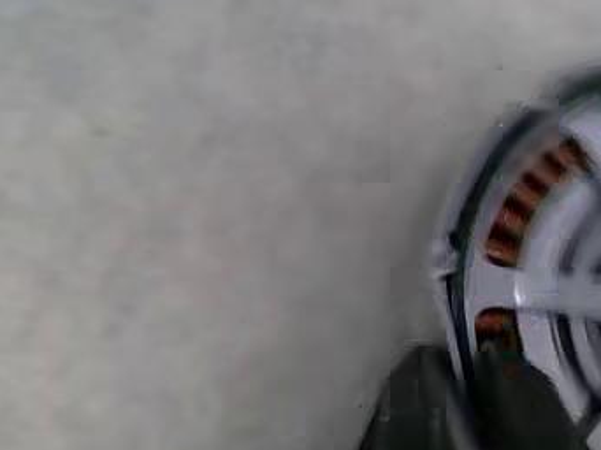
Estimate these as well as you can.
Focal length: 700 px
I want to know how far the surface at [159, 132] is from the camera. Use m.
Around 0.129 m.

What's the z-distance of the surface at [14, 215] from the camera, in m?
Around 0.124 m.

Which of the two, the surface at [375, 58] or the surface at [167, 361], is further from the camera?
The surface at [375, 58].

How distant is the surface at [14, 215] from the surface at [287, 408], in m?
Around 0.057 m.

